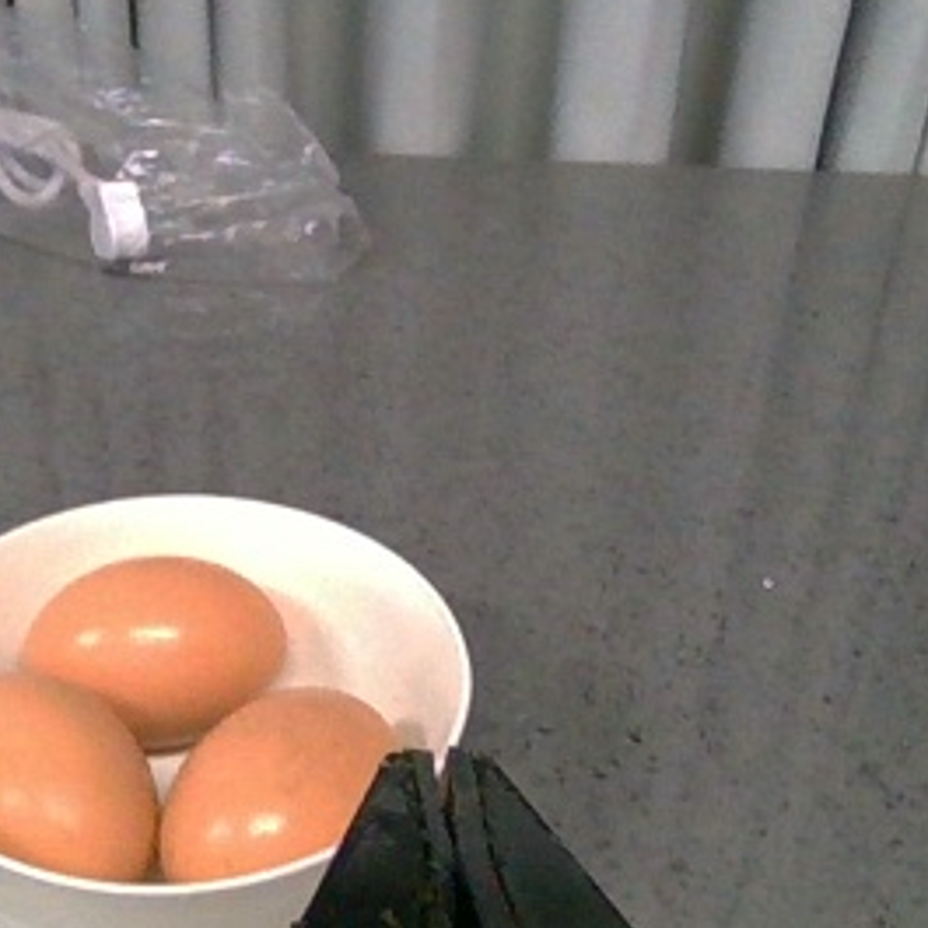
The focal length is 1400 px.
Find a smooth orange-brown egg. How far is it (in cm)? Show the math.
Location: (271, 789)
Edge pixels: (163, 816), (392, 739)
Size in the image = sqrt((392 - 163)**2 + (816 - 739)**2) = 242 px
Physical size ~ 4.7 cm
Distance from the camera = focal length * physical size / size in the image = 1400 * 4.7 / 242 = 27.2 cm
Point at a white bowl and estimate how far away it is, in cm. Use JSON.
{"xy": [372, 625], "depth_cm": 31.5}
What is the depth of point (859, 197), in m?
0.643
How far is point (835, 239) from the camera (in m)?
0.603
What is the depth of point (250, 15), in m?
0.666
